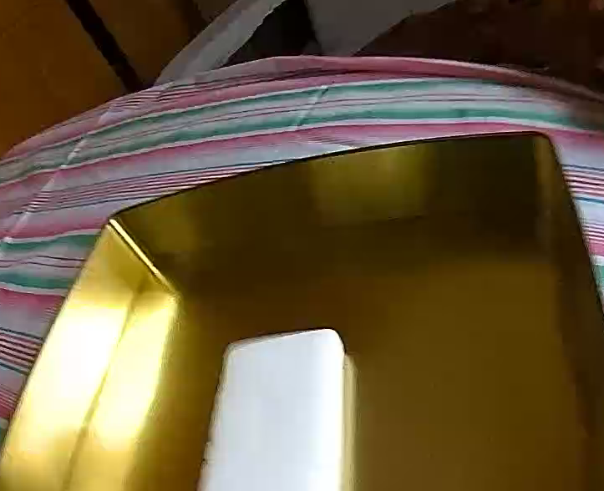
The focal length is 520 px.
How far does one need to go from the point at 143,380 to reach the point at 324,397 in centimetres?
13.4

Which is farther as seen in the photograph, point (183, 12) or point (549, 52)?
point (183, 12)

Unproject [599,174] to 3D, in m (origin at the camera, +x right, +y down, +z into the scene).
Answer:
(0.185, -0.054, 0.285)

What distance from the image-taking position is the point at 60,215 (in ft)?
1.669

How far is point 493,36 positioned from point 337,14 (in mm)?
581

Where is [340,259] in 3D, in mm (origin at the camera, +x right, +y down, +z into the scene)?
(23, 8, 307)

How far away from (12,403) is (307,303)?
9.61 inches

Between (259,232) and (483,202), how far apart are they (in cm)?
13.4

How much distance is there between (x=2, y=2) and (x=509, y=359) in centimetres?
128.8

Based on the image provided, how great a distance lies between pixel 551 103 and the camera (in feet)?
1.128

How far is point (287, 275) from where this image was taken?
12.30 inches

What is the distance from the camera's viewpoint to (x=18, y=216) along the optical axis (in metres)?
0.563

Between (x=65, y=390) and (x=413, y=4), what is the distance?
0.822m

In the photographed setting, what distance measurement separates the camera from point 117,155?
54.5 centimetres

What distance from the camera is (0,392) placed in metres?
0.352

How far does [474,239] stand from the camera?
28.1 cm

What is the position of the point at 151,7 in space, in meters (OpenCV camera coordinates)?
(-0.400, -0.686, 1.296)

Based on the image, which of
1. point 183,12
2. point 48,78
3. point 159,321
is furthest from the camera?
point 183,12

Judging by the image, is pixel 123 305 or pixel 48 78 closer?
pixel 123 305

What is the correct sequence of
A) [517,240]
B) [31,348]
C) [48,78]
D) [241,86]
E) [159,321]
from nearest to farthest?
[517,240]
[159,321]
[31,348]
[241,86]
[48,78]

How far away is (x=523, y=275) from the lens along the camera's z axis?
252 millimetres

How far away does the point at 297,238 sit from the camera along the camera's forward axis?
0.316 meters

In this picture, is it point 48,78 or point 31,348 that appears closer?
point 31,348
